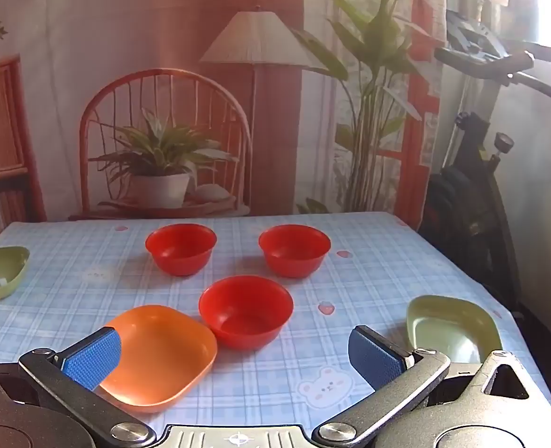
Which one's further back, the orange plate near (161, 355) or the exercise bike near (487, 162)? exercise bike
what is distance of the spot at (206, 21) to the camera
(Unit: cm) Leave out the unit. 67.1
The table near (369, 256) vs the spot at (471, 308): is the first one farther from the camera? yes
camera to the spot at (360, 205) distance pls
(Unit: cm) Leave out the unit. 94.5
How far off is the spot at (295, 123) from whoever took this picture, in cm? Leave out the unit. 82.1
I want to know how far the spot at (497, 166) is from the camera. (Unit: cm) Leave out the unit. 87.5
